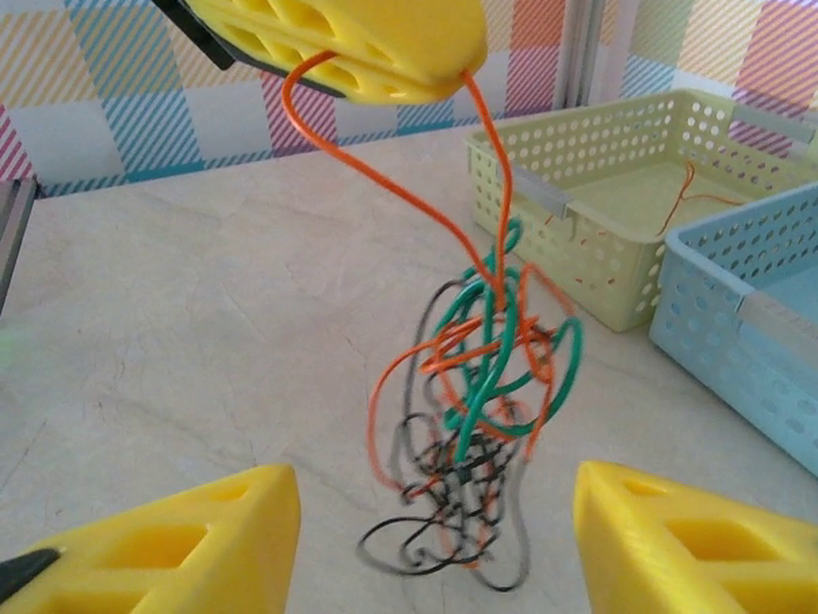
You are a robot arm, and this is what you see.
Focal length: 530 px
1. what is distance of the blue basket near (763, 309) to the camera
26.3 centimetres
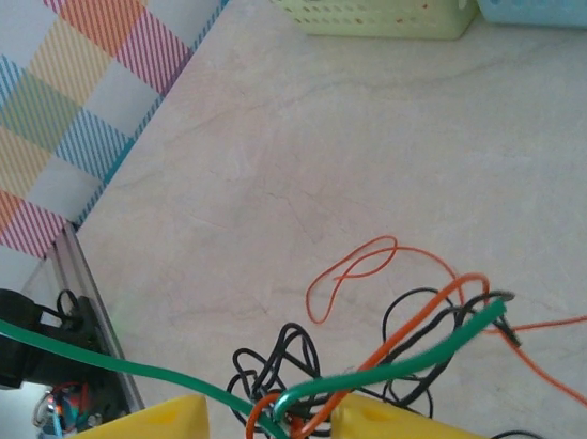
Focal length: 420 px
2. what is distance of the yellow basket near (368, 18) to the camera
34.3 centimetres
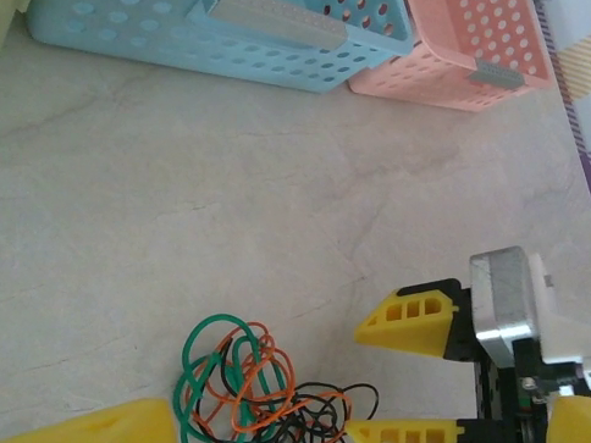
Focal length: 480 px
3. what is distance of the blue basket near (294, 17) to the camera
23.9 centimetres
